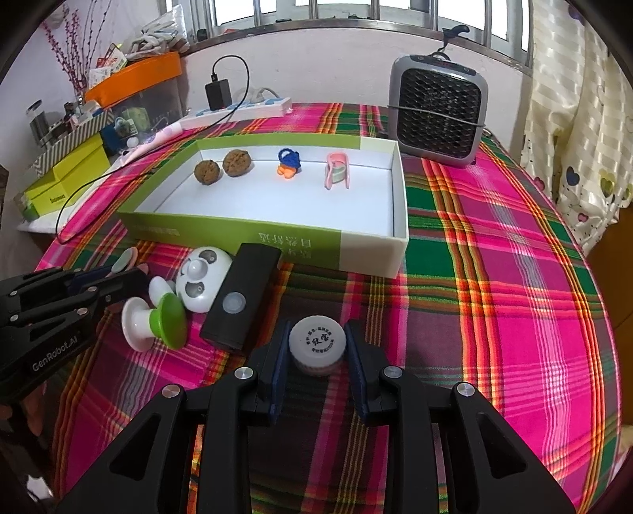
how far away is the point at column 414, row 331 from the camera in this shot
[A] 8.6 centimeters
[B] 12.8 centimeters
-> B
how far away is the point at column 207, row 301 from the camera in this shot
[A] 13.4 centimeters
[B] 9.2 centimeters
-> A
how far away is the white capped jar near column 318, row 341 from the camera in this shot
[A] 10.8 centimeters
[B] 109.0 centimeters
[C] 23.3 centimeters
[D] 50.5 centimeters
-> A
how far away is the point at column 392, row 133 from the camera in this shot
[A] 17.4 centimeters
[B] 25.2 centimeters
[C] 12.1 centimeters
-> B
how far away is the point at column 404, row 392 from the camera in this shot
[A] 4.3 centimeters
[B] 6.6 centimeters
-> B
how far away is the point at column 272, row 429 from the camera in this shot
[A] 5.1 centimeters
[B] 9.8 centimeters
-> B
